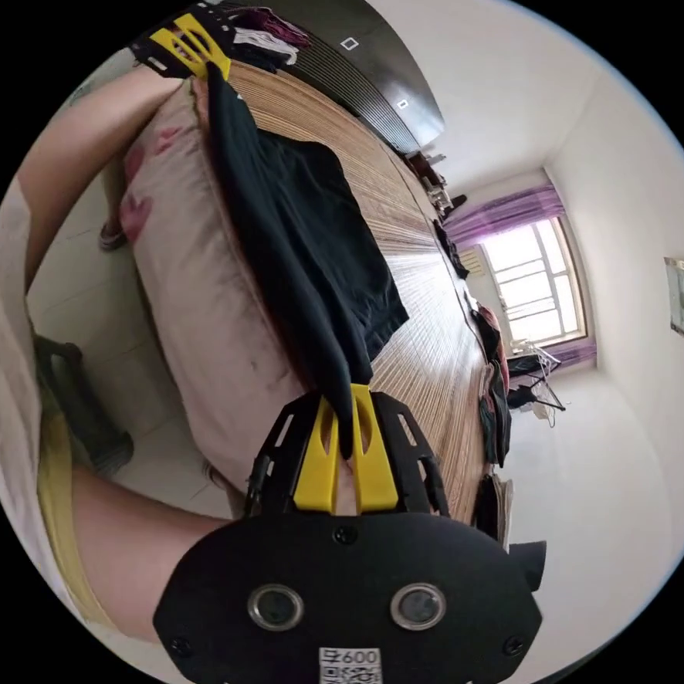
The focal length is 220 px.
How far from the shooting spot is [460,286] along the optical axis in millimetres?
1533

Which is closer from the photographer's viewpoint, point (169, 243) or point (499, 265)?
point (169, 243)

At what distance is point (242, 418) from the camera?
21.2cm

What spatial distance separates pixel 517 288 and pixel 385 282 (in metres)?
5.437

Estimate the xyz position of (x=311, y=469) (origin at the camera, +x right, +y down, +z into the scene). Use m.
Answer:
(-0.011, 0.043, 0.065)

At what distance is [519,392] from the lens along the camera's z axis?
2784 mm

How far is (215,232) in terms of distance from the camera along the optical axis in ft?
0.700

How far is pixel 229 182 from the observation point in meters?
0.220

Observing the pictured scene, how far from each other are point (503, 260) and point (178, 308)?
566.9cm

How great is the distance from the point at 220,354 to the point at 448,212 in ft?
17.900

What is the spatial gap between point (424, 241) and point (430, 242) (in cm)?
13.1

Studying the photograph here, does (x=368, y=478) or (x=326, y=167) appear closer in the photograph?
(x=368, y=478)

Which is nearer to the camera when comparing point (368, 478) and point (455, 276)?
point (368, 478)

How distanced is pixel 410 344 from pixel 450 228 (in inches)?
194.31

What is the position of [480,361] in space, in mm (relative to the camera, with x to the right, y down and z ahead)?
(826, 104, 1138)

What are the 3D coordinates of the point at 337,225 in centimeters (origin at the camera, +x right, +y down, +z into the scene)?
(-0.8, -21.6, 37.2)

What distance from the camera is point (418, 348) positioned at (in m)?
0.533

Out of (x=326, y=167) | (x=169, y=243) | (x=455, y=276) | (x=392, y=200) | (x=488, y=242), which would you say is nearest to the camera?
(x=169, y=243)

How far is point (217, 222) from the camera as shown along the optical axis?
0.707ft

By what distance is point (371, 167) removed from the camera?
738mm

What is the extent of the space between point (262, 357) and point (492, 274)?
18.000 ft

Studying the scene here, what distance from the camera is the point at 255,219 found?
0.228 metres

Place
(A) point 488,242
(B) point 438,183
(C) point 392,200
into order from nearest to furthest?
(C) point 392,200 < (B) point 438,183 < (A) point 488,242
